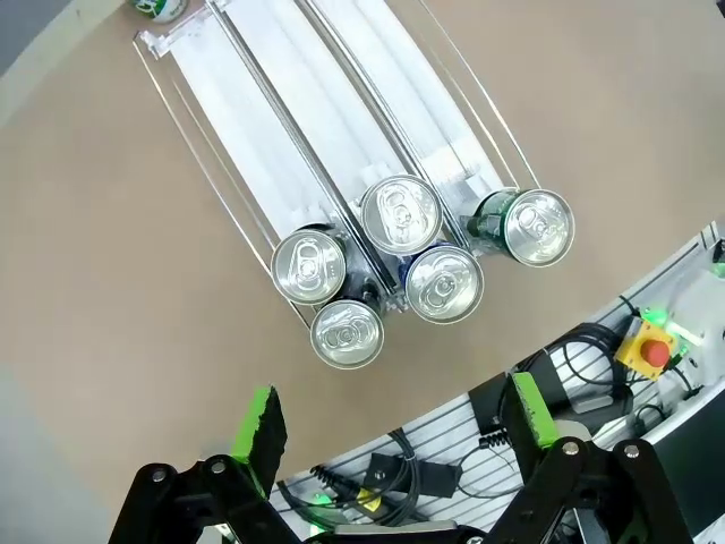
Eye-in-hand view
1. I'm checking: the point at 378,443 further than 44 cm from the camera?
yep
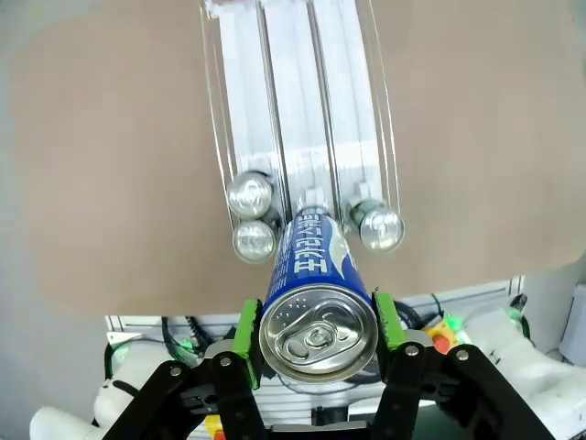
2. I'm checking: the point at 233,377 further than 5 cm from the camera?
yep
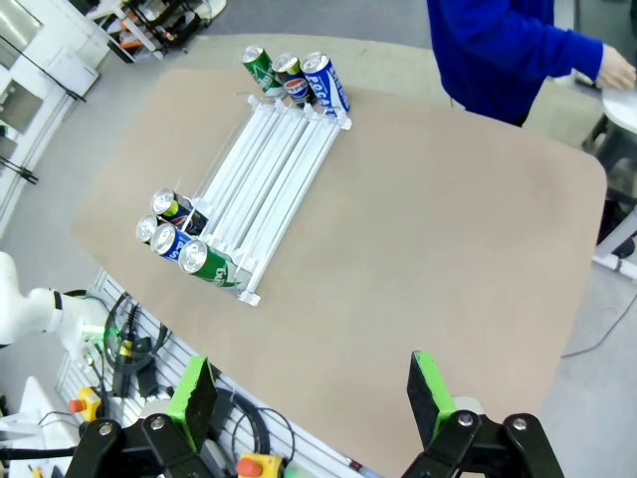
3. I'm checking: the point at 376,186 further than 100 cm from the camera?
nope
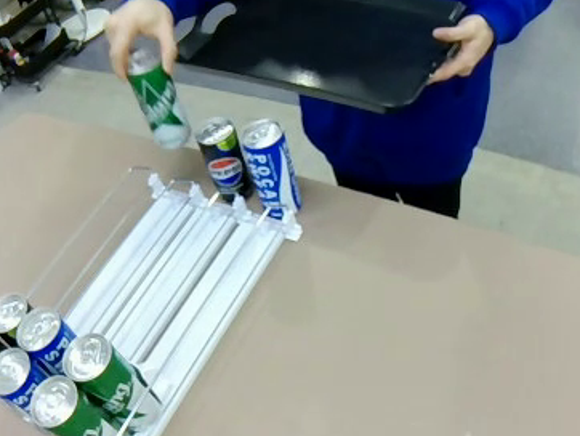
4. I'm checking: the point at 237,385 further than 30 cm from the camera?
yep
